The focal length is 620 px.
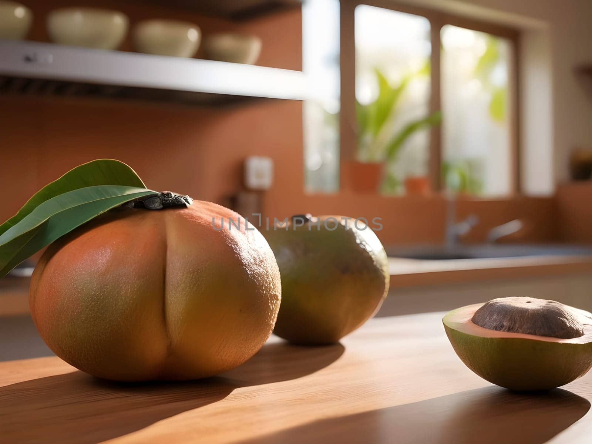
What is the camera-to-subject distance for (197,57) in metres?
2.39

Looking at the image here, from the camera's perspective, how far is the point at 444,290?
2020 mm

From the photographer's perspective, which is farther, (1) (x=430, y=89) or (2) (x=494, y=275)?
(1) (x=430, y=89)

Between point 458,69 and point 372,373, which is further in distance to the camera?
point 458,69

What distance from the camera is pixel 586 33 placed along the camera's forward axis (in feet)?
13.5

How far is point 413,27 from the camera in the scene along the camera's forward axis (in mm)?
3439

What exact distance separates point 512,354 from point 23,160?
1993 millimetres

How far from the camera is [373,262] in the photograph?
23.5 inches

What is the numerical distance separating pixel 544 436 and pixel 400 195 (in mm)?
2852

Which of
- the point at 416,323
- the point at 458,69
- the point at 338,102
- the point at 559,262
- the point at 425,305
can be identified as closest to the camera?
the point at 416,323

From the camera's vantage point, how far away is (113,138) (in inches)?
88.1

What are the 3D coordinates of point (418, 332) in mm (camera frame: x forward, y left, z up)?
(636, -125, -113)

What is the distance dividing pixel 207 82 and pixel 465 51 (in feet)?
8.44

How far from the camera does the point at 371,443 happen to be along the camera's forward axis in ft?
1.03

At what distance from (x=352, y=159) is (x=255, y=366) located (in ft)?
8.93

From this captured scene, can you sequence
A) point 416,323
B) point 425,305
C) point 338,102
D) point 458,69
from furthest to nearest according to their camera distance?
point 458,69, point 338,102, point 425,305, point 416,323

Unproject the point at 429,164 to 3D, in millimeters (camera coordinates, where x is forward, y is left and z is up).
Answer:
(3527, -758, 326)

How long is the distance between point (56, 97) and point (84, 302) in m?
1.89

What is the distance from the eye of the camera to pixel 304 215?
64 cm

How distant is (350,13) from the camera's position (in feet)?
10.2

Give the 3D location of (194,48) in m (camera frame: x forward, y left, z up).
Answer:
(1.92, 0.31, 0.53)

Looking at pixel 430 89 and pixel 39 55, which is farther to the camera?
pixel 430 89

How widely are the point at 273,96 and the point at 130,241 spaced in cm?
157
